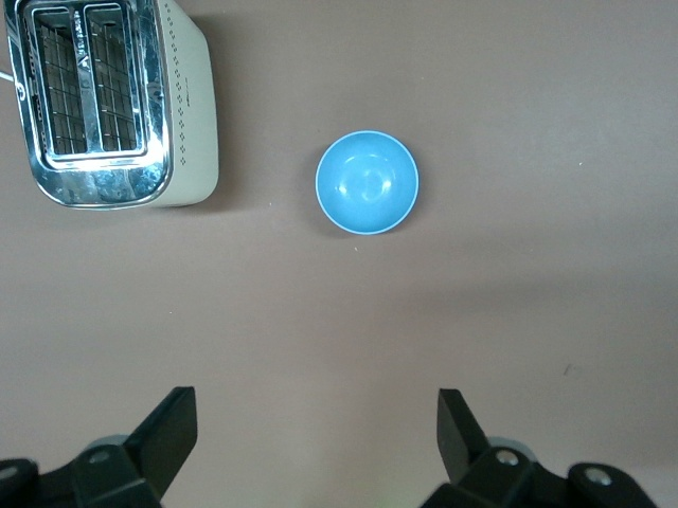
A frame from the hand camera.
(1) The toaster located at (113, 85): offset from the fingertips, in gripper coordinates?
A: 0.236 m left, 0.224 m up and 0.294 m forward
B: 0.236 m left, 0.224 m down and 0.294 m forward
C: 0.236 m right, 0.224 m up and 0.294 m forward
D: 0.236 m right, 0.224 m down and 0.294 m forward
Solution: A
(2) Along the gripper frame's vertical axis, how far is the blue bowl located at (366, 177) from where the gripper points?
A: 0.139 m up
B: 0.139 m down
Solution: A
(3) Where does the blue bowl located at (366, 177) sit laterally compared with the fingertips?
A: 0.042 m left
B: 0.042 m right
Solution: B
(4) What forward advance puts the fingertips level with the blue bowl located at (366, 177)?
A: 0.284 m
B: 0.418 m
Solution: B
